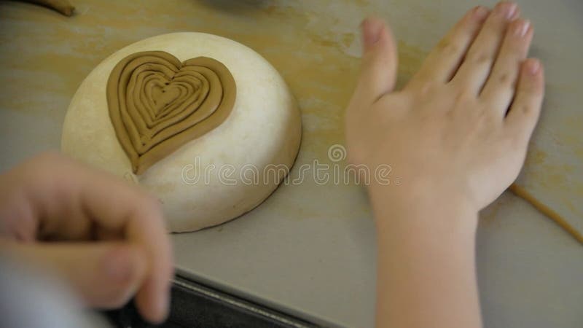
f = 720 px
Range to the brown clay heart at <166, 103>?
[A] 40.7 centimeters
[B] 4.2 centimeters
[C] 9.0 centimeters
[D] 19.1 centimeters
A
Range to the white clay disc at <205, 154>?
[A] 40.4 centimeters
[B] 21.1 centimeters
A
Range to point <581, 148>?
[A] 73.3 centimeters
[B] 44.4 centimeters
B
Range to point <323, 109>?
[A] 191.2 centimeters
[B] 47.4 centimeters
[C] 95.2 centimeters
B
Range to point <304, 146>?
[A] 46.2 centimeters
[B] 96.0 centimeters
A
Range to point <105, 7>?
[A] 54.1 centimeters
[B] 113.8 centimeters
A
